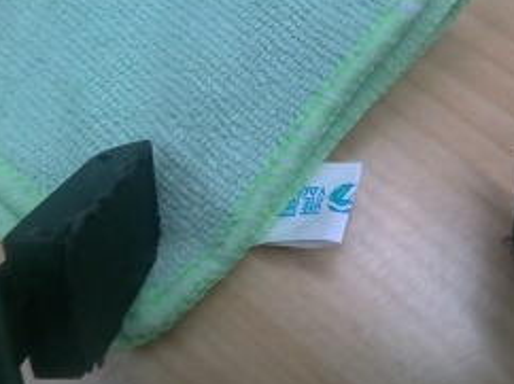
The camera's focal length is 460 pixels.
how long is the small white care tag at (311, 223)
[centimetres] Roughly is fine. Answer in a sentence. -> Along its longest axis, the small white care tag at (311, 223) measures 2 cm.
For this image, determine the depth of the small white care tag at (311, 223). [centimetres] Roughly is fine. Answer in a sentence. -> Looking through the camera, the small white care tag at (311, 223) is about 10 cm away.
